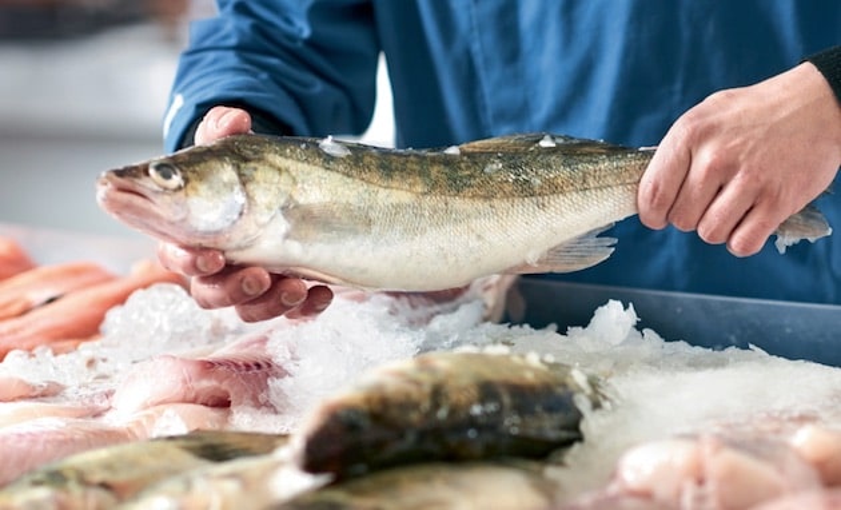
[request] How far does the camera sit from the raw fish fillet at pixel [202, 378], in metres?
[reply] 1.064 metres
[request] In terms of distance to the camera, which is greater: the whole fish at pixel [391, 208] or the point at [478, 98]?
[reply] The point at [478, 98]
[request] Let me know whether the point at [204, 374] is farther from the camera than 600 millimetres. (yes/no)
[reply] Yes
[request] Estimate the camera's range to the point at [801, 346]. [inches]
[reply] 44.1 inches
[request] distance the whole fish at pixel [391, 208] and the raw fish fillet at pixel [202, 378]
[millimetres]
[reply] 156 millimetres
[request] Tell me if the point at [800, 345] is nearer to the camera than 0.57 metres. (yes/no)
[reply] No
